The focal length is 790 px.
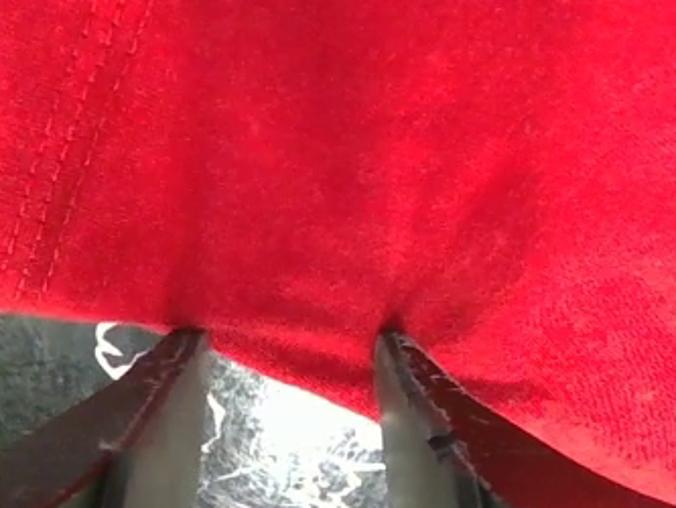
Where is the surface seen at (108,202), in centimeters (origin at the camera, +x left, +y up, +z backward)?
(3.7, 0.8, -12.6)

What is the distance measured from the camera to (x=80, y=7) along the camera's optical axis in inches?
4.27

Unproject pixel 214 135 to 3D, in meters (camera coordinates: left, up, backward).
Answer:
(0.019, 0.018, -0.120)

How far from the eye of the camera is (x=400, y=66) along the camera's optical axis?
11.3 cm

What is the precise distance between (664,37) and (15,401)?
0.141 m

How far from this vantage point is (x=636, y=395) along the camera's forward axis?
0.481ft

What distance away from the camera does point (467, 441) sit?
0.091 meters

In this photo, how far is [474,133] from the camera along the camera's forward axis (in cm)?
12.0

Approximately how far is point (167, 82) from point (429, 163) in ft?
0.136

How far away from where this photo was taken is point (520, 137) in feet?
0.395

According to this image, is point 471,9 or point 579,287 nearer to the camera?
point 471,9

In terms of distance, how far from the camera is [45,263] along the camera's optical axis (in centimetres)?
13.3

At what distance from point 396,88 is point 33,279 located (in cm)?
7.0

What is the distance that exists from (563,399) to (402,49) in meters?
0.073

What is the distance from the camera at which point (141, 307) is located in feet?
0.458

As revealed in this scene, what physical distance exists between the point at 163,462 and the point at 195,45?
5.7cm

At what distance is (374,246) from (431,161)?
0.059 ft

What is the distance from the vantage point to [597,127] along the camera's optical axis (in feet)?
0.390

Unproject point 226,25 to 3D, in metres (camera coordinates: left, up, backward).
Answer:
(0.016, 0.032, -0.110)
